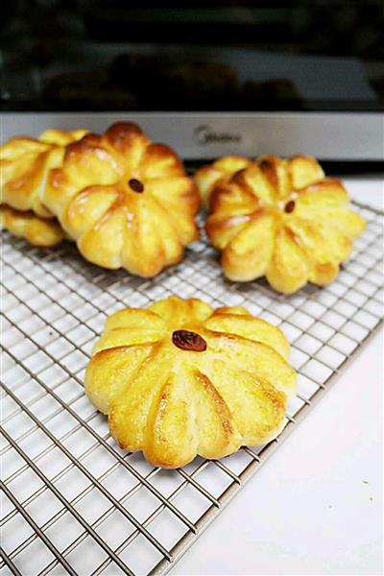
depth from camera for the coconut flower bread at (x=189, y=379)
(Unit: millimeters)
I'd estimate 394 mm.
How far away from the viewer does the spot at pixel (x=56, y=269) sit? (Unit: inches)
Somewhere near 19.7 in.
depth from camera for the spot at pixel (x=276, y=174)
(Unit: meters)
I'd say 0.496 m.
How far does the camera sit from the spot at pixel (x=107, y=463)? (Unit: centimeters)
It's about 39.3 cm away.
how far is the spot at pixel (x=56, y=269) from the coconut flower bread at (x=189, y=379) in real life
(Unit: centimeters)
Just about 14.5 cm.
